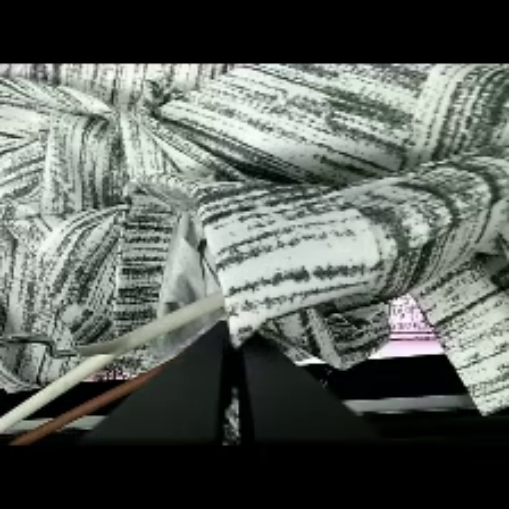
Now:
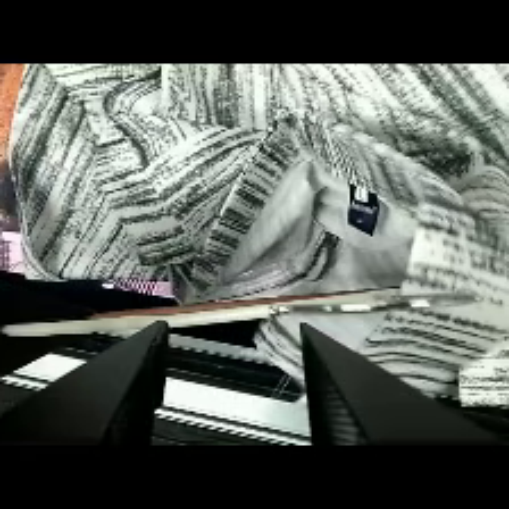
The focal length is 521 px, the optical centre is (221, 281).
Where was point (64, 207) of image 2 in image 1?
[25, 315]
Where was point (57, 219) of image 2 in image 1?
[22, 327]
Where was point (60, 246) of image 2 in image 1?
[31, 353]
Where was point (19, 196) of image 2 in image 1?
out of view
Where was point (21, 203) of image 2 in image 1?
out of view
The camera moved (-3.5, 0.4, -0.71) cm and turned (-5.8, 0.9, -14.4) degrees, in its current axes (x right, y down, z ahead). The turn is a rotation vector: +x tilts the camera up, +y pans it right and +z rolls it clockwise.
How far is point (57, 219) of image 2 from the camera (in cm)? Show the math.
Same point in image 1: (22, 327)
Lens distortion: small
With the camera's turn undone = (22, 327) rotated by (5.8, -0.9, 14.4) degrees = (14, 223)
Shift in x = 14 - 57 = -43 px
Pixels from centre = 14 - 221 = -207 px
Depth = (focal length * move right - pixels from centre * move ahead) / shift = (521 * (-3.5) - (-207) * (-0.71)) / (-43) = (-1823.5 - 146.97) / (-43) = -1970.47 / (-43) = 45.8 cm
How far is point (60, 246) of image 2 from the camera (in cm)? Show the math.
Same point in image 1: (31, 353)
Lens distortion: small
With the camera's turn undone = (31, 353) rotated by (5.8, -0.9, 14.4) degrees = (17, 250)
Shift in x = 17 - 60 = -43 px
Pixels from centre = 17 - 221 = -204 px
Depth = (focal length * move right - pixels from centre * move ahead) / shift = (521 * (-3.5) - (-204) * (-0.71)) / (-43) = (-1823.5 - 144.84) / (-43) = -1968.34 / (-43) = 45.8 cm
